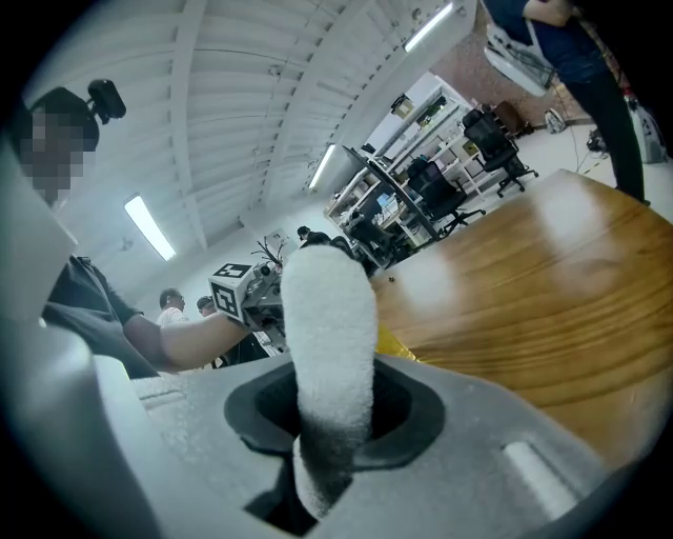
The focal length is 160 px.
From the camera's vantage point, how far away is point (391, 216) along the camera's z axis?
2429 mm

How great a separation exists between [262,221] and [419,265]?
136.81 inches

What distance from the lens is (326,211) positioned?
13.413 feet

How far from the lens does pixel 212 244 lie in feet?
8.688

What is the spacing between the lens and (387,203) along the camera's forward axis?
2.610 m

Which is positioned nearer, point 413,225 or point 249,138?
point 249,138

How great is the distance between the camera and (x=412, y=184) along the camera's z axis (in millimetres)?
2082

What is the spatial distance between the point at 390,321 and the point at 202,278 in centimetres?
320.8

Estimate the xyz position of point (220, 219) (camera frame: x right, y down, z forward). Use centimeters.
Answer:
(-226.8, -98.0, 258.5)

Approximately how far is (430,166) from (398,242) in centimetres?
134.3

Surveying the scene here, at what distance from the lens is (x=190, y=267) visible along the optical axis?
2289mm

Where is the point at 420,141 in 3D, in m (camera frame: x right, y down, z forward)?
(1.464, -2.292, 2.187)

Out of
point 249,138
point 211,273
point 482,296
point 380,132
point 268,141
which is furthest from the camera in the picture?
point 380,132

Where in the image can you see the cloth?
(331,316)

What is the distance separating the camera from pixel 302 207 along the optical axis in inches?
154.22

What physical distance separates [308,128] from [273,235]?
2.188 meters

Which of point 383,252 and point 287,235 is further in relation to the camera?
point 287,235

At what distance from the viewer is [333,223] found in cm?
417.0
